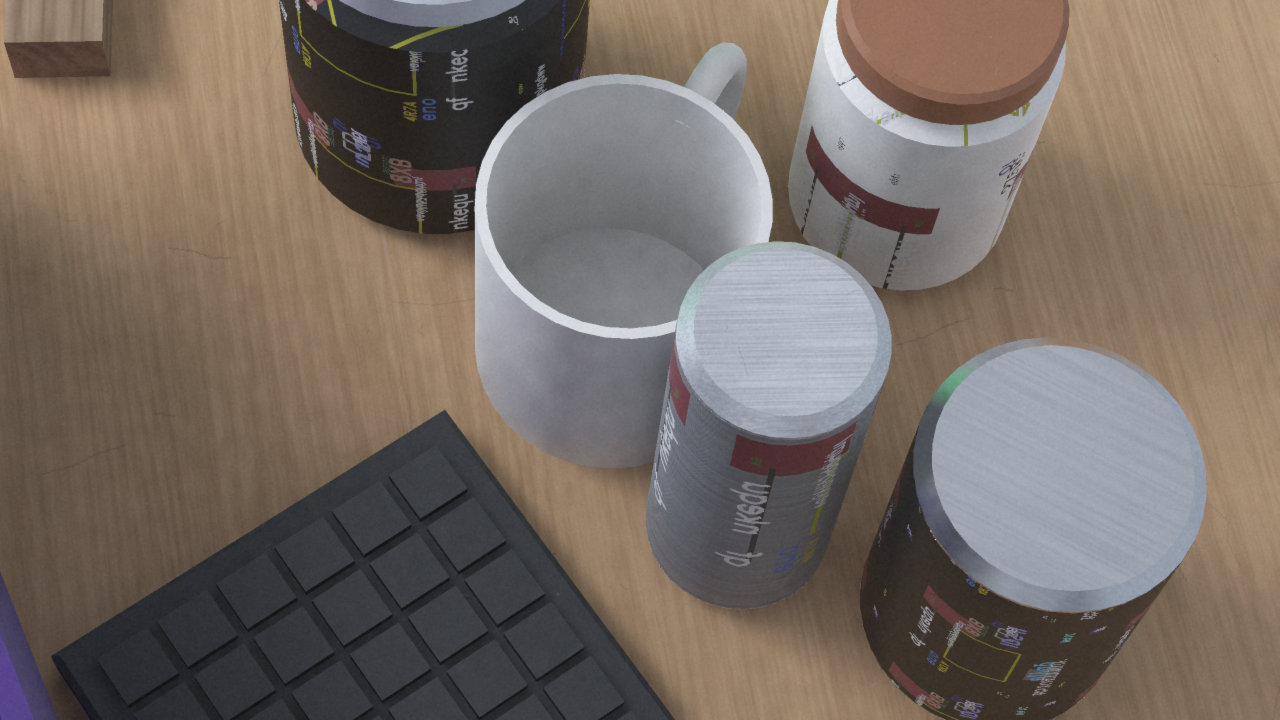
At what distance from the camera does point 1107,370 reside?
2.210 feet

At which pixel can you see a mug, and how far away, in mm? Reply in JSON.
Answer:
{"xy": [606, 249], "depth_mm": 799}

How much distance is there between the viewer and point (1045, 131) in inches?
32.62

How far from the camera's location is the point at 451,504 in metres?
0.751

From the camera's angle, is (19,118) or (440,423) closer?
(440,423)

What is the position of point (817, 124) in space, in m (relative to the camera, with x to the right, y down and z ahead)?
(0.050, -0.066, 0.751)

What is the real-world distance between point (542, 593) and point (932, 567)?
0.123 m

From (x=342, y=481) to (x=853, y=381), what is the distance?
177 mm

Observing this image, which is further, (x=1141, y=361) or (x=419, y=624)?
(x=1141, y=361)

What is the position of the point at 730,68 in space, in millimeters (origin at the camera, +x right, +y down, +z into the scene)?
(25, -81, 744)

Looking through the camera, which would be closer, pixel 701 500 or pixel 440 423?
pixel 701 500

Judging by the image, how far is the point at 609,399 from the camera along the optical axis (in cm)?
72.8

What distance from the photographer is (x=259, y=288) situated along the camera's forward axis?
0.791m

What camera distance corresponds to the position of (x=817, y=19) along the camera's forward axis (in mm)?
841

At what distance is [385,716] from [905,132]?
212 mm

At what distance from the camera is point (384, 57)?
0.705m

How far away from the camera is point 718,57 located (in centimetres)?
74.3

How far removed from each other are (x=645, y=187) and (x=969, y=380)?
14.4 cm
